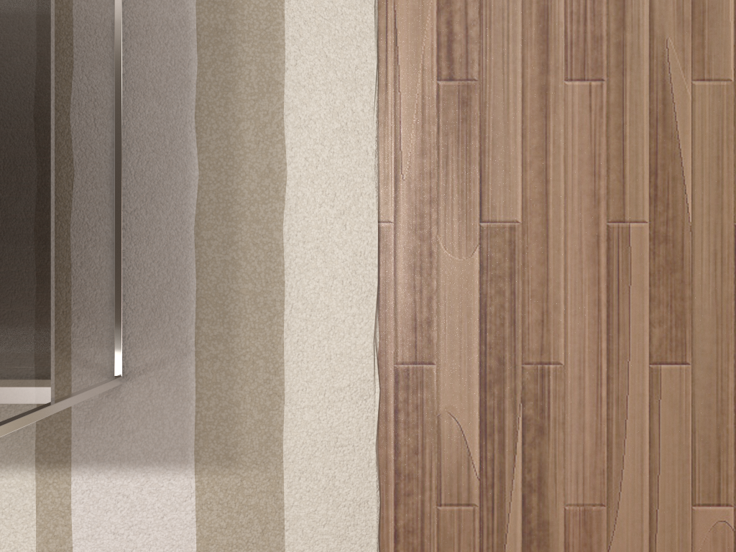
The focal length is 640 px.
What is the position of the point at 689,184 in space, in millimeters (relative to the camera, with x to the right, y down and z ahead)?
(649, -185, 1287)

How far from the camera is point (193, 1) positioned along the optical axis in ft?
4.19

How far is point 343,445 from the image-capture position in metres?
1.28

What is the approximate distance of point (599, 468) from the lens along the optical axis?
4.22ft

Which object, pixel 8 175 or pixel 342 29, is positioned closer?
pixel 8 175

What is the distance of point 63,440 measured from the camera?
128cm

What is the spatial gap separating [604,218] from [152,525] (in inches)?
43.3

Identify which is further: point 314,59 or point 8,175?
point 314,59

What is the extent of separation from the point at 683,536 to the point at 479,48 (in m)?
1.07

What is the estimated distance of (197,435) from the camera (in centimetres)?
128

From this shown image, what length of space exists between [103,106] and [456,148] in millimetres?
713

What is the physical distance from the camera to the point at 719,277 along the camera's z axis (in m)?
1.29

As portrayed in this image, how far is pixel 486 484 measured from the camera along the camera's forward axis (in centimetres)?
129

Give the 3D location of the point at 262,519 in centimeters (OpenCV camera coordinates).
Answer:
(-21, 49, 128)

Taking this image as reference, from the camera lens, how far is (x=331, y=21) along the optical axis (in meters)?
1.28

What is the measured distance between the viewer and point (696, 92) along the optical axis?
4.22ft

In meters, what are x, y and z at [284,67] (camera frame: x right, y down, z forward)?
(-0.17, -0.42, 1.28)

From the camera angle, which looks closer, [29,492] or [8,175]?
[8,175]

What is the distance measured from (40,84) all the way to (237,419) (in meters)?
0.70

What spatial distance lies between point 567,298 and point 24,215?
998 mm

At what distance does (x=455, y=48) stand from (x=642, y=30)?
379 millimetres
